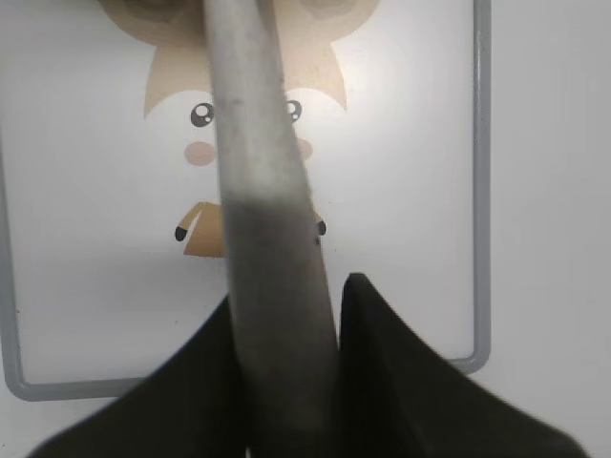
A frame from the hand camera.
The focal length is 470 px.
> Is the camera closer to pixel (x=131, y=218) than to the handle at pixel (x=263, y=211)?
No
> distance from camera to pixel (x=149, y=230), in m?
The camera is 0.22 m from pixel (x=149, y=230).
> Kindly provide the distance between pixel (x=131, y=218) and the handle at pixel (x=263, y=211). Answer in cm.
About 15 cm apart.
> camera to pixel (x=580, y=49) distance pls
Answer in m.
I'd say 0.22 m.
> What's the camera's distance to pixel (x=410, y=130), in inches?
It's roughly 9 in from the lens.
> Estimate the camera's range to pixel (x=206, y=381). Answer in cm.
7 cm or so.
